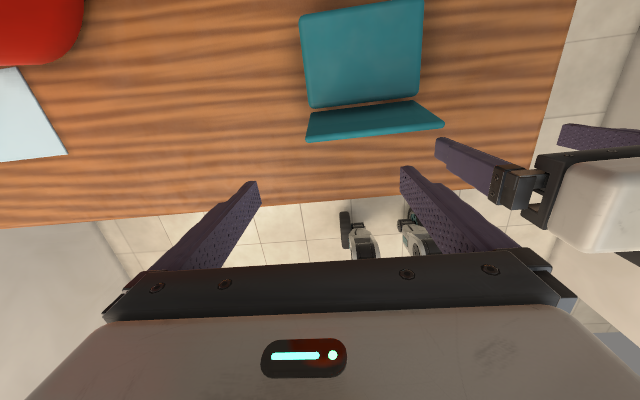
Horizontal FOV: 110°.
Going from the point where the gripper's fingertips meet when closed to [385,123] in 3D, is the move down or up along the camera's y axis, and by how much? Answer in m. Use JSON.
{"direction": "up", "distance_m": 0.067}

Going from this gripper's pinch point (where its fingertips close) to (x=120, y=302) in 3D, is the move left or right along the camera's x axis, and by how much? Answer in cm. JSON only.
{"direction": "left", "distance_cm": 7.1}

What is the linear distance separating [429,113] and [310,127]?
13.1 cm

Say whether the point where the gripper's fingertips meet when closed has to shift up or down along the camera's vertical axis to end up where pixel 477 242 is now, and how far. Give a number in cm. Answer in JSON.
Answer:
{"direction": "down", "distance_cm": 3.1}

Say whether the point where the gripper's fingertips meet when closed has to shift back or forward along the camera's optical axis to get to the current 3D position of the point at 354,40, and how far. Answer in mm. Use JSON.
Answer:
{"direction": "forward", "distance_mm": 50}

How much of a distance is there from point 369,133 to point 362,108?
8.5 centimetres

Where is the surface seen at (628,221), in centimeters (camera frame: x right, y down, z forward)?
(15.6, 1.1, 11.4)

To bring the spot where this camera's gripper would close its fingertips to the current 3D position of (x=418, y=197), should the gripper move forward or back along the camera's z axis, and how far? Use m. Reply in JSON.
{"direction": "back", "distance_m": 0.053}

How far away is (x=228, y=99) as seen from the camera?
1.105ft

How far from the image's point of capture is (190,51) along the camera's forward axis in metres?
0.31

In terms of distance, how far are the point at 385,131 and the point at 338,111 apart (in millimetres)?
96

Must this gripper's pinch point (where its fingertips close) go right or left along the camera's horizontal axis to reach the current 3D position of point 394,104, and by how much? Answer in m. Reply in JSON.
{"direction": "right", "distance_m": 0.090}

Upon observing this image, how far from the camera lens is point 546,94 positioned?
1.033 ft

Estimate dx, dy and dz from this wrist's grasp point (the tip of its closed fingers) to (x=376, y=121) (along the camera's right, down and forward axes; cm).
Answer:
(5.5, -7.3, 3.9)

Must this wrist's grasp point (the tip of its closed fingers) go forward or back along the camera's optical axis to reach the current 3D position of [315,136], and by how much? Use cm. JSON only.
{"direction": "forward", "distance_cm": 2.7}

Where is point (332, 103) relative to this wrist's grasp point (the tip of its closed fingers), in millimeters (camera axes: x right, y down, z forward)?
(9, -110, 80)

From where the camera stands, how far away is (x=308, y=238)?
1.43 m

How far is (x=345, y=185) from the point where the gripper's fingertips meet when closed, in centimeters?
18.3

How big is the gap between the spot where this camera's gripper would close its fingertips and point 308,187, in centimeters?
18.6

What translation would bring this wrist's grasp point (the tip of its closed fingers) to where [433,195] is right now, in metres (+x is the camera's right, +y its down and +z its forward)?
(0.063, 0.010, -0.069)
